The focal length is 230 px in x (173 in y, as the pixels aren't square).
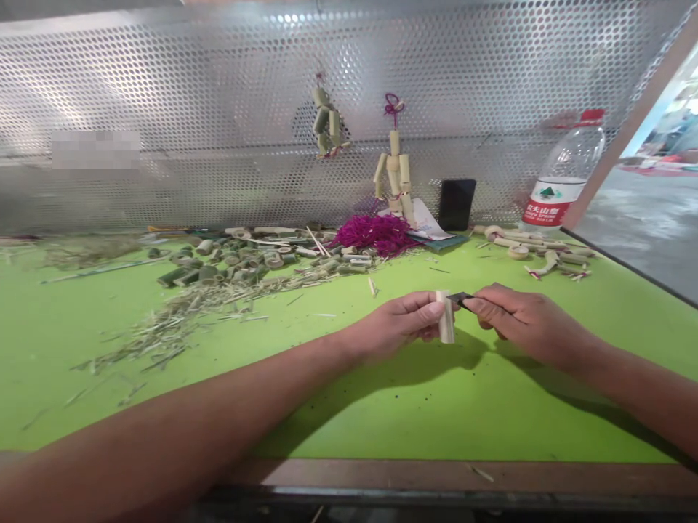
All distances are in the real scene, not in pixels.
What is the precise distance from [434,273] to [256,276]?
353mm

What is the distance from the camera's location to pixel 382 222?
1.678 feet

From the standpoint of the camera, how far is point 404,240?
1.696ft

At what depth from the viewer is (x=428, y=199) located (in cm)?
58.8

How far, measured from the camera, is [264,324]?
1.235 ft

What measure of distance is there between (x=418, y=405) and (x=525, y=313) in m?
0.164

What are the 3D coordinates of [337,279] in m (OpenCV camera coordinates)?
(-0.020, 0.046, 0.457)

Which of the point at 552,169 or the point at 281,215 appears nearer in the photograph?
the point at 552,169

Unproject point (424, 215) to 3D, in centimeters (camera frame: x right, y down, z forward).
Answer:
(20.3, -16.5, 59.2)

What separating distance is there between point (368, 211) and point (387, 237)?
0.953 ft

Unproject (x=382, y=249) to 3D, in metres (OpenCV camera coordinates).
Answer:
(0.077, -0.037, 0.498)

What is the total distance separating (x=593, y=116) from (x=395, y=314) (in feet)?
1.884

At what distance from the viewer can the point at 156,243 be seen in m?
0.752

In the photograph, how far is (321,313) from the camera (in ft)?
1.234

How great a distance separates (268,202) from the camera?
2.757ft

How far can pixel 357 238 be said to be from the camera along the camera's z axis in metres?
0.511

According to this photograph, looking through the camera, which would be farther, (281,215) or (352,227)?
(281,215)

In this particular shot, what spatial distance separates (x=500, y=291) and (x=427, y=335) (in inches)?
4.22

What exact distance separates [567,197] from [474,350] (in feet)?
1.559

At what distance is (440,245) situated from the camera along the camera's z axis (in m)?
0.490
